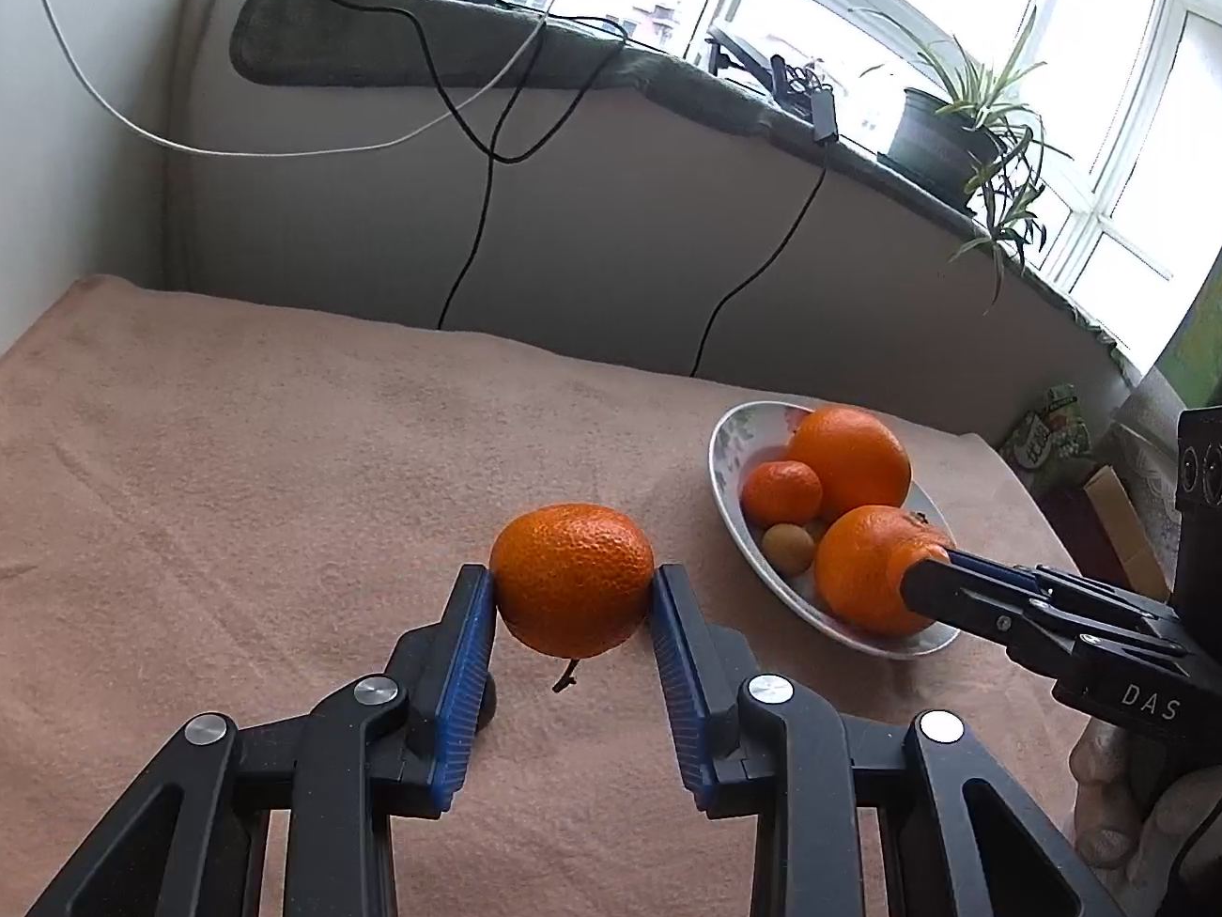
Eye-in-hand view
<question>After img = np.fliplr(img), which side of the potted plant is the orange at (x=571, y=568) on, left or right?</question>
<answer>Right.</answer>
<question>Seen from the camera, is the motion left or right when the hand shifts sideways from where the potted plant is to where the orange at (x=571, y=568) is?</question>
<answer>Left.</answer>
